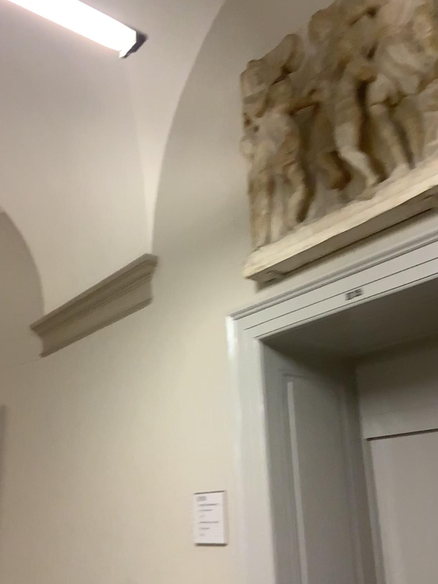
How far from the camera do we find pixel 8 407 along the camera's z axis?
4.45 meters

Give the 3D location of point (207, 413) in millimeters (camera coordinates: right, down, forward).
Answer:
(-54, 556, 2867)

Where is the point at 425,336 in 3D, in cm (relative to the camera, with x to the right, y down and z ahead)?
(88, 19, 270)

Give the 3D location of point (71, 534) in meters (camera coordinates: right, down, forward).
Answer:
(-0.87, 1.43, 3.65)

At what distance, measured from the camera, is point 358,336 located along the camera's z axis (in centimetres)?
265

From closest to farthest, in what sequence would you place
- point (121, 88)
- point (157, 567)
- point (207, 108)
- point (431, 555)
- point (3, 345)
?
point (431, 555), point (157, 567), point (207, 108), point (121, 88), point (3, 345)

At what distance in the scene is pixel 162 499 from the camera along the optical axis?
2.99 m

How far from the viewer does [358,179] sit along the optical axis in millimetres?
2258

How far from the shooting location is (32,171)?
4374 mm

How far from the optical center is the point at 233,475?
8.58 feet

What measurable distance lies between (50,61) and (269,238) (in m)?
2.03

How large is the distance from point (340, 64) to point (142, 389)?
6.05 ft

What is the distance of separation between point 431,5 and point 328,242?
0.88 meters

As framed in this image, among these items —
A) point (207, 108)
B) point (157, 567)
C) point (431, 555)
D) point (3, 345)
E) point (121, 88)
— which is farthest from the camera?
point (3, 345)

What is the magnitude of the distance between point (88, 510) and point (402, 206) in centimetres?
247

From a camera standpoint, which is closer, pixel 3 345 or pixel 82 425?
pixel 82 425

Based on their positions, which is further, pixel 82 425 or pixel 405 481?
pixel 82 425

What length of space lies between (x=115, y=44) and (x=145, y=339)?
5.97 ft

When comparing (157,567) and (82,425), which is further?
(82,425)

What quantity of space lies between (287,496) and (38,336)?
2480 mm

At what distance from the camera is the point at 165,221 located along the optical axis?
3.51 m

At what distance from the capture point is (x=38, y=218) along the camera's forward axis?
14.8 feet

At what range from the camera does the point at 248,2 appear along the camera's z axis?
326cm
